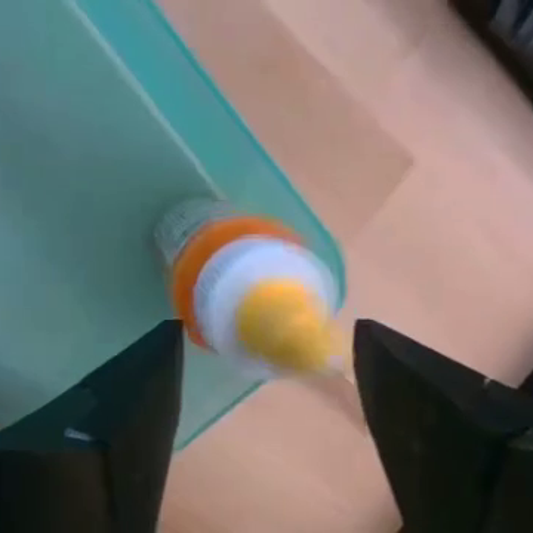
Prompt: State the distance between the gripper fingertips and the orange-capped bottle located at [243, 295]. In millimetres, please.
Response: 20 mm away.

